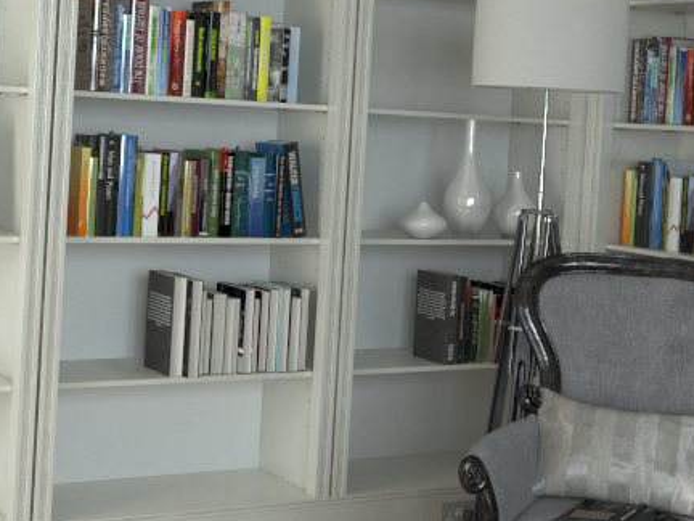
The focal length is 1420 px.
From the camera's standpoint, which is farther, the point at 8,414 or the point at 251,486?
the point at 251,486

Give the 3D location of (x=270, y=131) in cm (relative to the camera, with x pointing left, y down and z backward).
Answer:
(25, -42, -462)

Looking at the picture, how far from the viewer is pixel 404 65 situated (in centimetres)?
488

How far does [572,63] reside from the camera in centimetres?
390

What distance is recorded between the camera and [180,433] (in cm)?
457

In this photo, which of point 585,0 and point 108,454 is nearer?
point 585,0

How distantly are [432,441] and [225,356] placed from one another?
1136 millimetres

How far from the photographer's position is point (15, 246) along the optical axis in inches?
155

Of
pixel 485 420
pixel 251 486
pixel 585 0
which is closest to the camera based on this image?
pixel 585 0

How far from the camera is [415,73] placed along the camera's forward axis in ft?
16.1

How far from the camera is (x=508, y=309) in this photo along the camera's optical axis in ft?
13.9

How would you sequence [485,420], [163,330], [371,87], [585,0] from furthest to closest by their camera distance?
[485,420] > [371,87] > [163,330] > [585,0]

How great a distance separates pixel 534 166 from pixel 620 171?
0.31 meters

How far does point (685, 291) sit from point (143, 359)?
1627 millimetres

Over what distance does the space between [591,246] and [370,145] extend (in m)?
0.81

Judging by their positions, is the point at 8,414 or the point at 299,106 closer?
the point at 8,414

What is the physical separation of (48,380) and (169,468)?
0.78 m

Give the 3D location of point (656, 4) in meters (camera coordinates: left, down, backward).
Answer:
(-1.00, -0.84, -4.69)

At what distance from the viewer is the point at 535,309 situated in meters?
3.96

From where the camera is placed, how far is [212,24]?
4.12m

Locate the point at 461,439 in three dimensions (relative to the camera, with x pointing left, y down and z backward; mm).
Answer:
(-403, 632, -5200)

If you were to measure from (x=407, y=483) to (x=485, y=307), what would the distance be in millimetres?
624

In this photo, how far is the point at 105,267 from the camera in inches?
171
